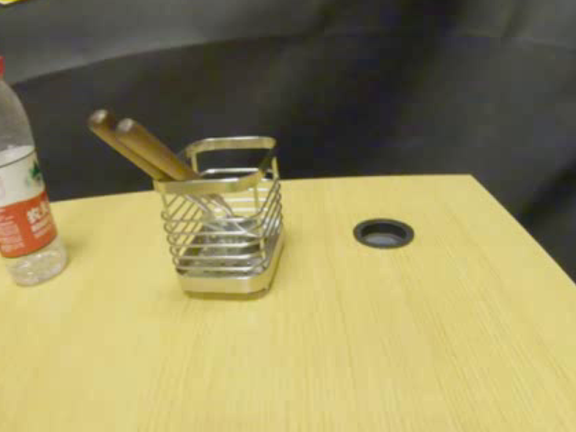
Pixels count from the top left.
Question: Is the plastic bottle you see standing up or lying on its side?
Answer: Standing upright

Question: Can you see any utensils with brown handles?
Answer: Yes, there are utensils with brown handles in the wire basket.

Question: Find the depth of the surface at (x=333, y=427). I need it in centimetres. A rough figure will do.
Answer: 21cm

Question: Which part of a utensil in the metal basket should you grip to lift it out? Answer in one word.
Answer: Handle

